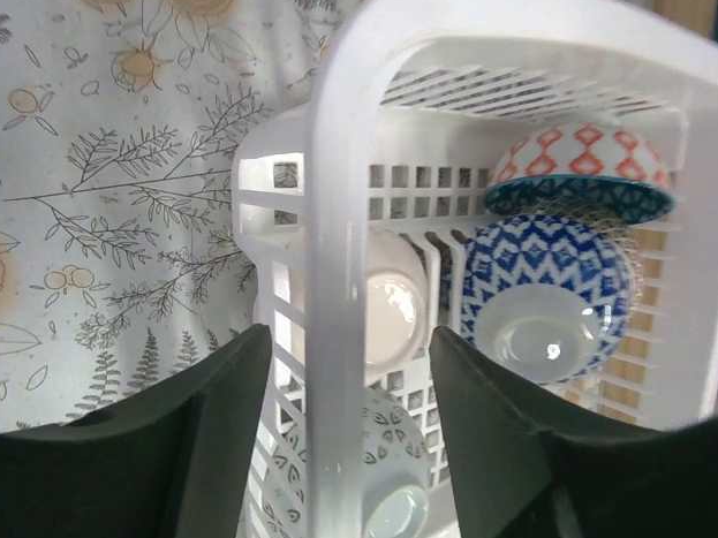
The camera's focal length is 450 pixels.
Which one's further back, point [705, 24] or the dish rack at [340, 225]?
(A) point [705, 24] (B) the dish rack at [340, 225]
(A) point [705, 24]
How far away does point [131, 398] sit from the point where this was shot?
(A) 42 mm (B) 87 mm (C) 182 mm
(B) 87 mm
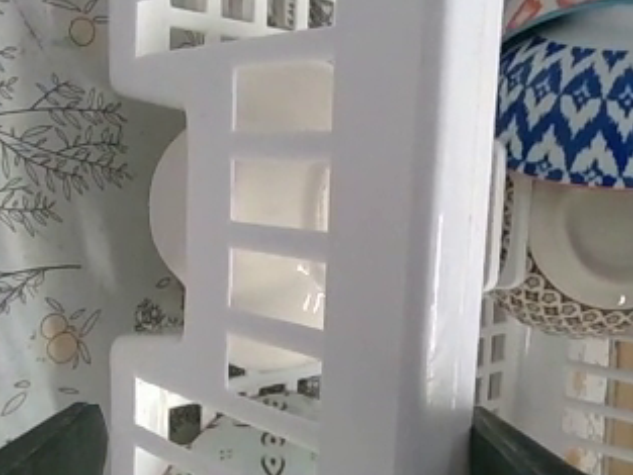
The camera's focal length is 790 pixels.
Which one's further back, point [437, 104] or point [221, 13]?
(A) point [437, 104] (B) point [221, 13]
(B) point [221, 13]
How far away does point [47, 407] sit from the point where this was shot?
(A) 234 mm (B) 118 mm (C) 30 mm (D) 59 mm
(A) 234 mm
